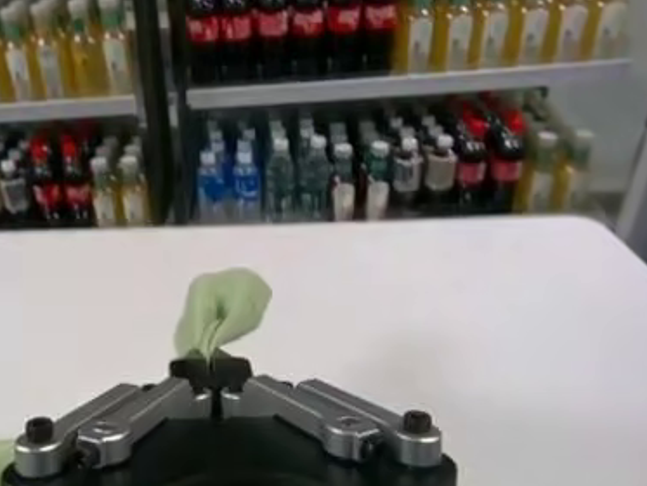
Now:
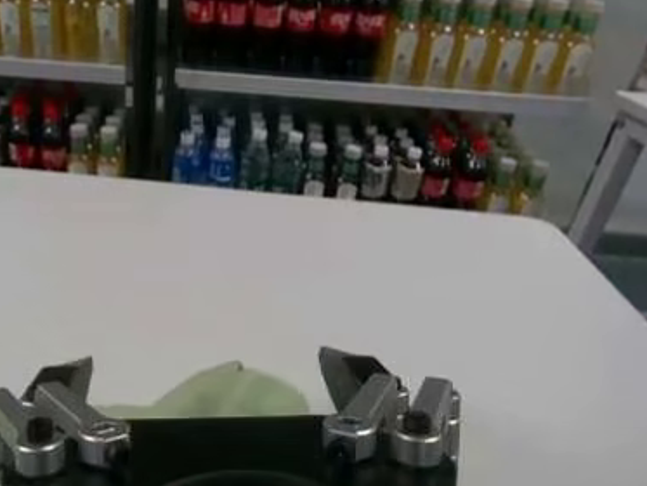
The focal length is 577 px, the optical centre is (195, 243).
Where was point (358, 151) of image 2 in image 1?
[384, 148]
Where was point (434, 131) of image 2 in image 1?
[464, 113]
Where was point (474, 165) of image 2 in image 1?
[510, 145]
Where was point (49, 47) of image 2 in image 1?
[60, 87]
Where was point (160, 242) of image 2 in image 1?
[171, 298]
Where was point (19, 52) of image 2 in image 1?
[32, 97]
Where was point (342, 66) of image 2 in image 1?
[357, 63]
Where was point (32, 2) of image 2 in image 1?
[38, 46]
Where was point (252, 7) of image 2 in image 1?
[256, 18]
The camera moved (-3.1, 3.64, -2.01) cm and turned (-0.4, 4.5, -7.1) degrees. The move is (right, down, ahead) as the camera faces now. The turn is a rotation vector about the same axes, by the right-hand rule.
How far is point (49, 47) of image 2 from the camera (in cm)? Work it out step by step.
Same point in image 1: (60, 87)
Lens distortion: small
With the camera's turn undone = (60, 87) rotated by (0.4, -4.5, 7.1) degrees = (32, 61)
Disparity in x = 32 - 49 = -17 px
Pixels from centre = 32 - 195 = -163 px
Depth = (focal length * move right - pixels from centre * move ahead) / disparity = (577 * (-3.1) - (-163) * (-2.01)) / (-17) = (-1788.7 - 327.63) / (-17) = -2116.33 / (-17) = 124.5 cm
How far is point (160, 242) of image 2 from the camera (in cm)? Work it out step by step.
Same point in image 1: (171, 298)
Lens distortion: small
With the camera's turn undone = (171, 298) rotated by (0.4, -4.5, 7.1) degrees = (119, 288)
Disparity in y = 288 - 242 = 46 px
Pixels from centre = 288 - 243 = 45 px
Depth = (focal length * move down - pixels from centre * move ahead) / disparity = (577 * 3.64 - 45 * (-2.01)) / 46 = (2100.28 - (-90.45)) / 46 = 2190.73 / 46 = 47.6 cm
